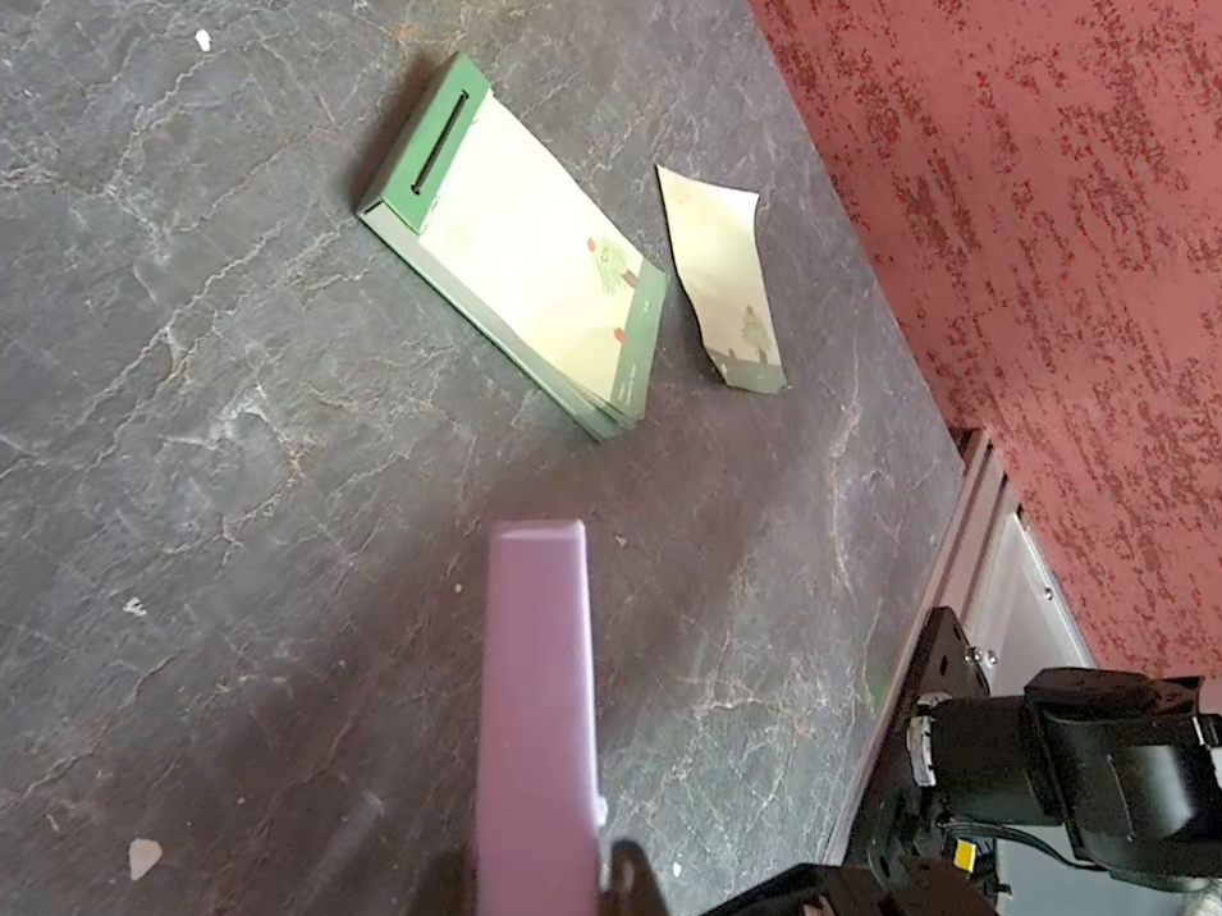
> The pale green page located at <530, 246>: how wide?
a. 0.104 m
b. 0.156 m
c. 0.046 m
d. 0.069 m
a
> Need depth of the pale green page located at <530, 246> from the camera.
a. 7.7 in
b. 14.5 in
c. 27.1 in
b
